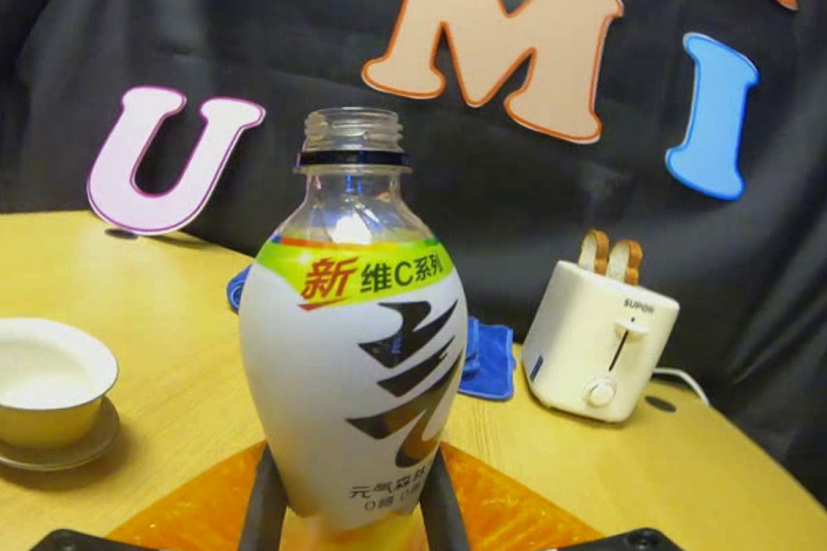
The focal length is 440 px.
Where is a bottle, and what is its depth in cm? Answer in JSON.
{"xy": [355, 309], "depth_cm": 8.7}
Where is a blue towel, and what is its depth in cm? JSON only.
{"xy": [490, 366], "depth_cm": 46.8}
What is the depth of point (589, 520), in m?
0.220
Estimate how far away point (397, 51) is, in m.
0.564
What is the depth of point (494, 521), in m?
0.089
